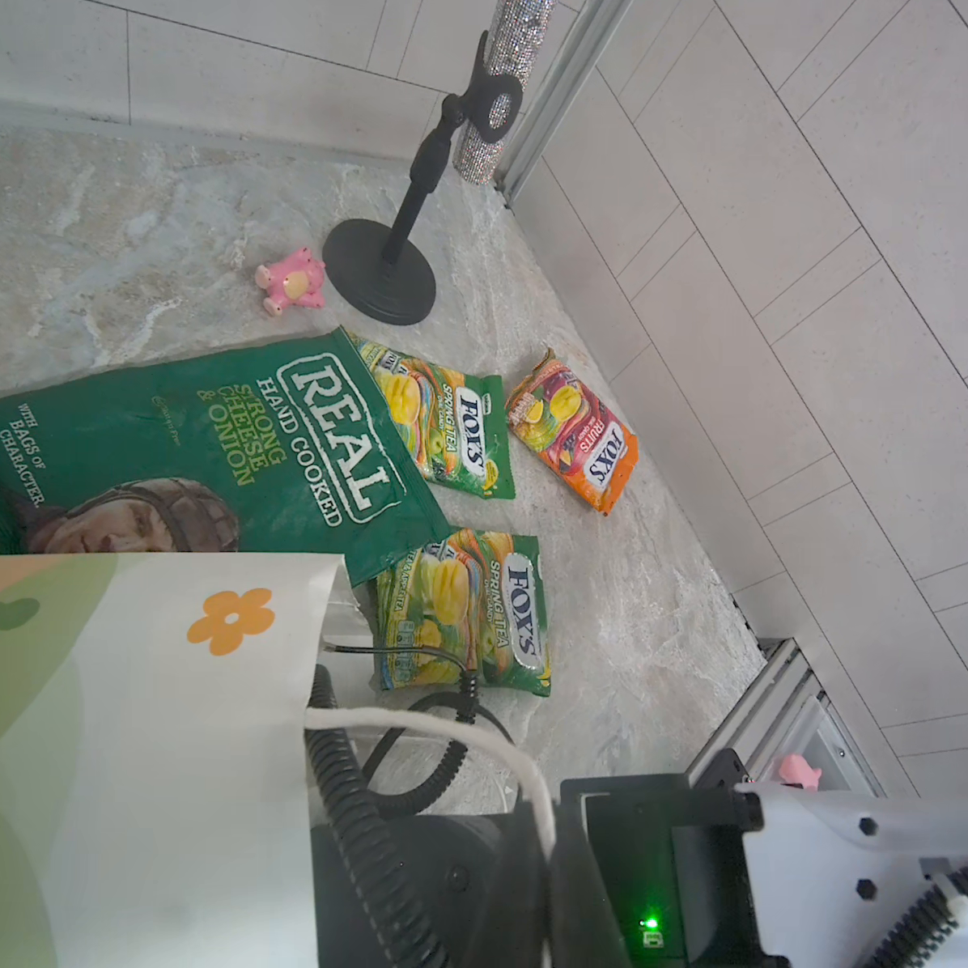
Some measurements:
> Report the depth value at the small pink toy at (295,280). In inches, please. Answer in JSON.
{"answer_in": 18.5}
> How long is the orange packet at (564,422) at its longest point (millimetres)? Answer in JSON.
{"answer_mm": 155}
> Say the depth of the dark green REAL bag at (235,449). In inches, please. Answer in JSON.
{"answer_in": 15.6}
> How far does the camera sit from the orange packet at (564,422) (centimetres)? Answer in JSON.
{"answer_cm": 58.1}
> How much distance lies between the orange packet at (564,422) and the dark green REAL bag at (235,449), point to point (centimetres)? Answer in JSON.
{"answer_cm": 31.3}
